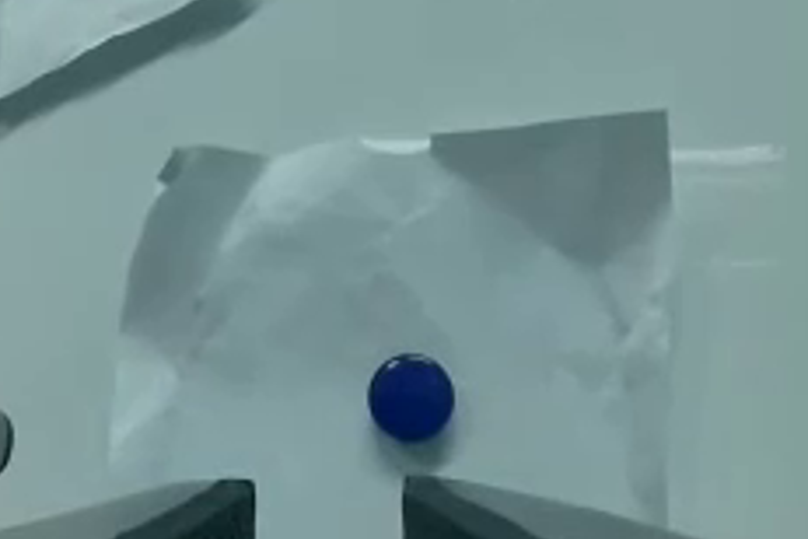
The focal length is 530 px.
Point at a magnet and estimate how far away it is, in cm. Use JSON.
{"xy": [410, 400], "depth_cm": 17.2}
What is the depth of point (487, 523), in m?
0.08
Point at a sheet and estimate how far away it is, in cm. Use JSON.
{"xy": [410, 253], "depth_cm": 19.1}
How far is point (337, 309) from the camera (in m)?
0.20
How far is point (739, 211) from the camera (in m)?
0.16
